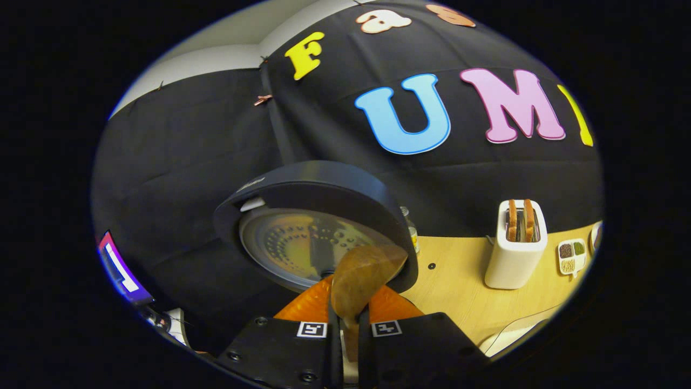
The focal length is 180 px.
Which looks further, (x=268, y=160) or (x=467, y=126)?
(x=268, y=160)

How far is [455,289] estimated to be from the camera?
1.025 ft

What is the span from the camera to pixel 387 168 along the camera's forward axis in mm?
633

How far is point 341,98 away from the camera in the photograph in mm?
600

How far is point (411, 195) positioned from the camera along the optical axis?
0.621 meters

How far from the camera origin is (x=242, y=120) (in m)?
0.728

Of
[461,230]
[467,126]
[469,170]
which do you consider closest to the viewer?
[467,126]

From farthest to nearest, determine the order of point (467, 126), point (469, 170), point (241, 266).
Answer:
point (241, 266)
point (469, 170)
point (467, 126)

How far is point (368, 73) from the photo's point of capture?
0.487 meters

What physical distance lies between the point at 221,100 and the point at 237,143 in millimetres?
367

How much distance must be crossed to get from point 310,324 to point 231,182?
0.814 m

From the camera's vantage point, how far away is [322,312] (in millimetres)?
83

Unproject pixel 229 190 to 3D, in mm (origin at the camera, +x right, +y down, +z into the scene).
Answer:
(-536, -44, 664)

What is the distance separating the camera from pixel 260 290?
0.657m

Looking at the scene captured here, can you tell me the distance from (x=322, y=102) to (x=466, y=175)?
2.209ft

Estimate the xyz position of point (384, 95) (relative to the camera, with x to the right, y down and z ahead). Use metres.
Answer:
(0.138, -0.422, 0.508)

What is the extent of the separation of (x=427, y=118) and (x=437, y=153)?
0.459 feet

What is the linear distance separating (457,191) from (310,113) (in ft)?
2.406

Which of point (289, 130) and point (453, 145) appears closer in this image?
point (453, 145)

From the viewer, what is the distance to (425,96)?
43.4cm

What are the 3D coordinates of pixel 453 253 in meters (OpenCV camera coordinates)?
(0.341, 0.197, 0.446)

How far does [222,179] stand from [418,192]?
84.3cm

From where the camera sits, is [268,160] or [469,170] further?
[268,160]
